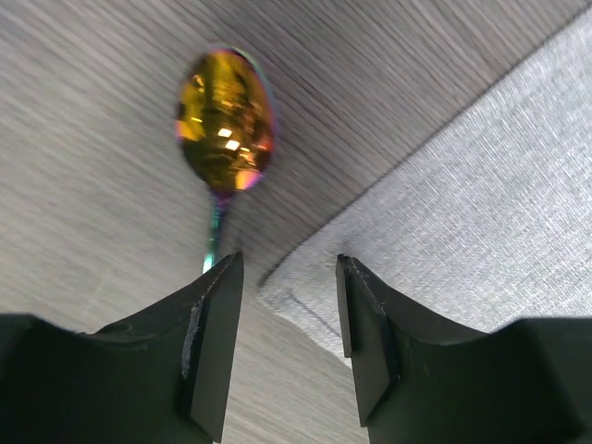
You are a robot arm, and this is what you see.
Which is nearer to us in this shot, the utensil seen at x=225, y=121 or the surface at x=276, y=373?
utensil seen at x=225, y=121

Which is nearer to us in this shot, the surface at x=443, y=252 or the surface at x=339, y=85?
surface at x=339, y=85

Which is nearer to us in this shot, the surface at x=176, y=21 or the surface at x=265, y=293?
surface at x=176, y=21

